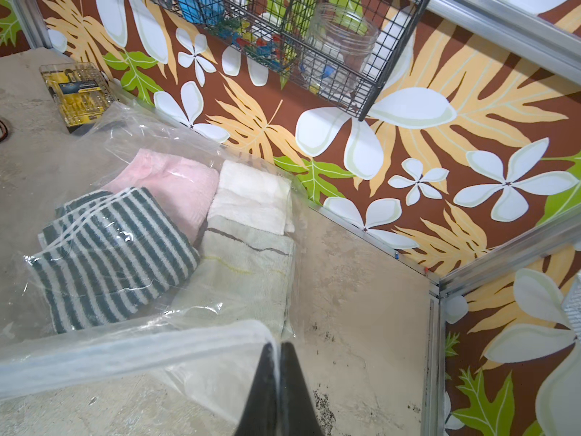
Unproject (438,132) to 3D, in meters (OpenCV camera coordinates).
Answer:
(0.240, -0.130, 0.414)

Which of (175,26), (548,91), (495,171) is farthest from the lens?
(175,26)

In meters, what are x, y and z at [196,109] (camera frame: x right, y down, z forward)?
(-0.227, -0.245, 0.578)

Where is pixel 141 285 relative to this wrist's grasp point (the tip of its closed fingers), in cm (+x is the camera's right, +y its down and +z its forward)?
(-21.2, 4.1, 24.9)

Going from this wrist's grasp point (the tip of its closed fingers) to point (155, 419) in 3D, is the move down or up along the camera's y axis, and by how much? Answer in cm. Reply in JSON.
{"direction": "down", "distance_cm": 18.7}

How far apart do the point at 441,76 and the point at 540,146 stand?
0.569ft

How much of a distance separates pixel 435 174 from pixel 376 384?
0.353 meters

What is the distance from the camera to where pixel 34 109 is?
48.6 centimetres

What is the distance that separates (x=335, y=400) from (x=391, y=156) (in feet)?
1.300

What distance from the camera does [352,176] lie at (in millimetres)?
529

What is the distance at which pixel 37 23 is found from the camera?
1.935 feet

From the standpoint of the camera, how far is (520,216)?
0.449m

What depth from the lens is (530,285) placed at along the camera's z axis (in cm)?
44.7

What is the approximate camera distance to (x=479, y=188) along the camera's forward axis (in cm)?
44.7

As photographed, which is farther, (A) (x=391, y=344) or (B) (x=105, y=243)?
(A) (x=391, y=344)

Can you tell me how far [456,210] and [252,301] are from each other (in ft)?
1.360

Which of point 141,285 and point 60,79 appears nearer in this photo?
point 141,285

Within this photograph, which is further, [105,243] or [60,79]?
[60,79]

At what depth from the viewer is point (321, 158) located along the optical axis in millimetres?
532

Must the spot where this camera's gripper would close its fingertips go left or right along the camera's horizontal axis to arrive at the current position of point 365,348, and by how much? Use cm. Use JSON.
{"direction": "right", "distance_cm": 13.5}

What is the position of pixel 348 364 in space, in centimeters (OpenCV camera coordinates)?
(9.6, 22.6, 41.2)

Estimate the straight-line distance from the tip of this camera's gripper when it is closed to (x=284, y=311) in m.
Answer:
0.329

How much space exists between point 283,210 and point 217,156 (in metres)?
0.216

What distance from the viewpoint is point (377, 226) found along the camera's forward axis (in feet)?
1.939

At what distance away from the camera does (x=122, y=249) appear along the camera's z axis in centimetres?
34.7

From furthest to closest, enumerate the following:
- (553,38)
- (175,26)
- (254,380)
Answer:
(175,26)
(553,38)
(254,380)

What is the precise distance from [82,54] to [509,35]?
0.890m
